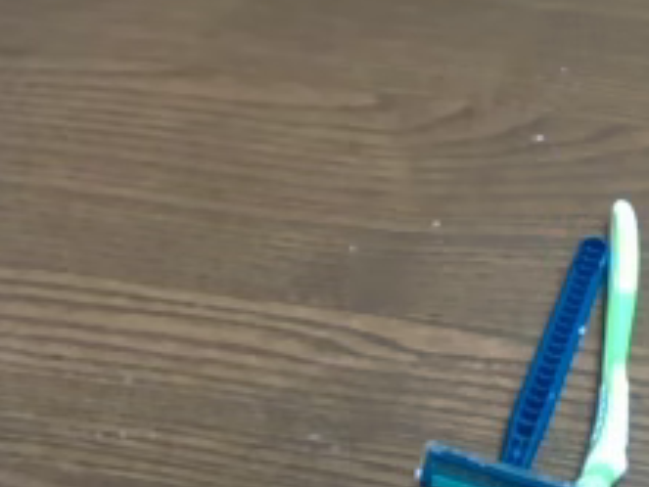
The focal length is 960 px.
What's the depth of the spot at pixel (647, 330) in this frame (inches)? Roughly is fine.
That's 12 in.
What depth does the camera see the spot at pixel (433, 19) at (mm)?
Looks like 445 mm.
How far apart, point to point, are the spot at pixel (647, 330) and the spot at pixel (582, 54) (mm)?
Best guess: 168 mm.
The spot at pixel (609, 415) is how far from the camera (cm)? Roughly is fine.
The depth is 27 cm.
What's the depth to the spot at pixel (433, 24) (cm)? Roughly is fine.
Approximately 44 cm.
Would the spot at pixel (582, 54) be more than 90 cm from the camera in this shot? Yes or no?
no
